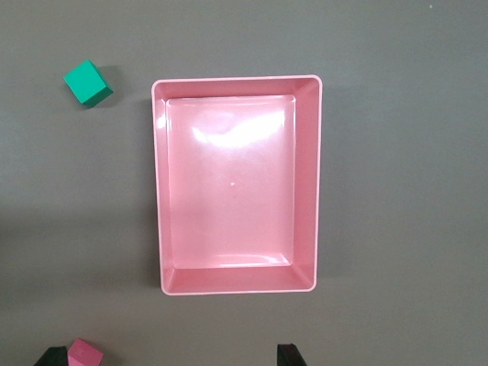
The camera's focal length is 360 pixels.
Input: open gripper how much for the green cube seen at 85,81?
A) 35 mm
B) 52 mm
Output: B
